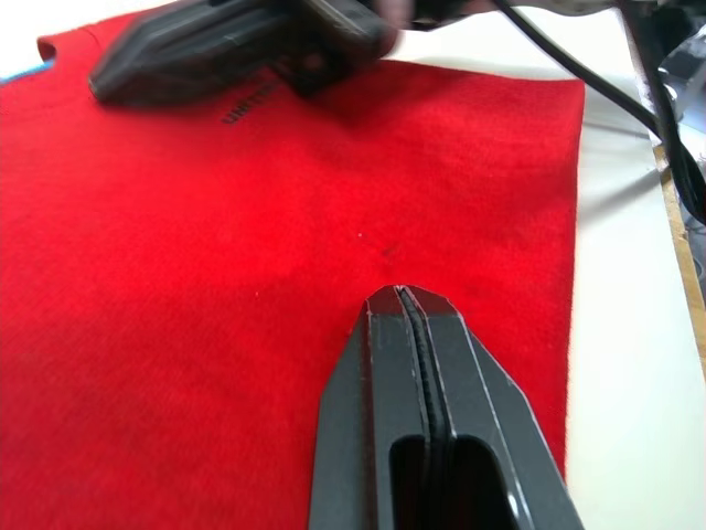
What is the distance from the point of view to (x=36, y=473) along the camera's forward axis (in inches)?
2.86

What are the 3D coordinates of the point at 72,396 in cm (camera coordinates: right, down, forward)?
(-5.3, 2.5, 8.1)

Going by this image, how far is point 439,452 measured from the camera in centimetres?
5.8

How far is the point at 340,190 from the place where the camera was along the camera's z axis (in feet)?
0.415

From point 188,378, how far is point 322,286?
0.117 feet

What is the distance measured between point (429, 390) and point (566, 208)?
0.302 feet

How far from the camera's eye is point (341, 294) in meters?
0.103

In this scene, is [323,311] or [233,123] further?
[233,123]

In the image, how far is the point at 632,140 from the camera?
0.175 meters

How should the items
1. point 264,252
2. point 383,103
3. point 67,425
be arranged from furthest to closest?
1. point 383,103
2. point 264,252
3. point 67,425

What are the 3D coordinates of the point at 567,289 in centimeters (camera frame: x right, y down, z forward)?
(5.4, 0.6, 10.8)

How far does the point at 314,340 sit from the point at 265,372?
1.3cm

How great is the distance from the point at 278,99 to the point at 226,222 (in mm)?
62

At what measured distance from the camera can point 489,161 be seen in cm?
13.9

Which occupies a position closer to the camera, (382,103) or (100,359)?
(100,359)

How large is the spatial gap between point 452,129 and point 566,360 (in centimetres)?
8.6

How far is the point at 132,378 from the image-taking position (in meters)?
0.084

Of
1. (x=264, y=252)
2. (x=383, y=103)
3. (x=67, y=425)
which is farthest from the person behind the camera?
(x=383, y=103)

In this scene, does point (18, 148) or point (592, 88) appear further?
point (592, 88)

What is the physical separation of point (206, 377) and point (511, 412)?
57 mm

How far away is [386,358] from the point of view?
2.62 inches

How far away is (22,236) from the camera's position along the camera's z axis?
106mm

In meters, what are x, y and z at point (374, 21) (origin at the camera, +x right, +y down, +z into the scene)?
(0.007, -0.077, 0.136)
